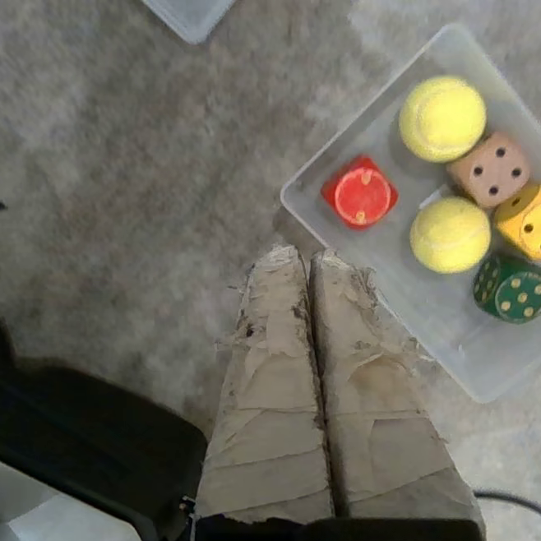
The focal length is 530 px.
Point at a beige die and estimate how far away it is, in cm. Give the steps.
Pixel: (489, 168)
Edge pixels: (475, 147), (511, 196)
Apparent span = √((511 − 475)² + (196 − 147)²) = 61 px
Real span ≈ 5.0 cm
Depth = focal length × real span ÷ apparent span = 530 × 5.0 ÷ 61 = 43.4 cm
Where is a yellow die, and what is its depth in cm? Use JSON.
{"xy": [536, 220], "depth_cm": 42.9}
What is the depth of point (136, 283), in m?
0.52
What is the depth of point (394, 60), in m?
0.44
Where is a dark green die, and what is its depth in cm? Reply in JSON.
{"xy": [510, 287], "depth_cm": 45.0}
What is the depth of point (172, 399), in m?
0.57
